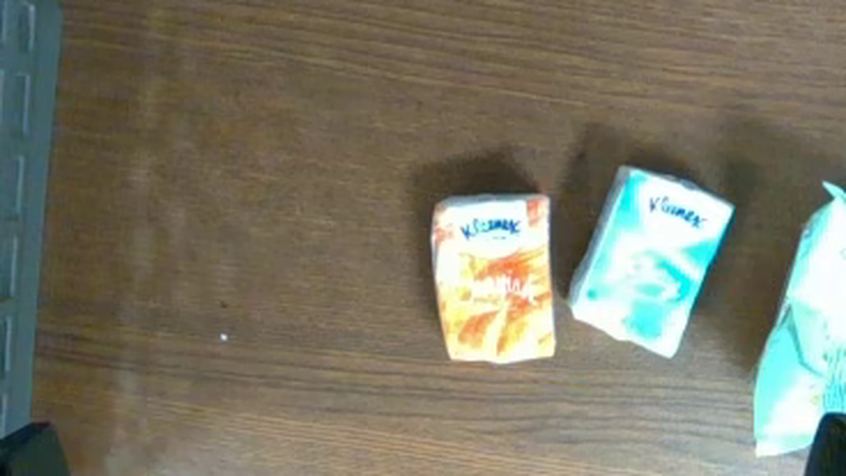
The breadth of the teal tissue pack @ (663, 219) is about 5.3 cm.
The true width of the orange pack @ (490, 228) is 5.3 cm.
Going straight from the orange pack @ (490, 228) to the teal tissue pack @ (663, 219) covers 7.8 cm.
The real-world length of the orange pack @ (490, 228) comes to approximately 7.8 cm.
The span of the teal tissue pack @ (663, 219) along its longest direction is 7.7 cm.
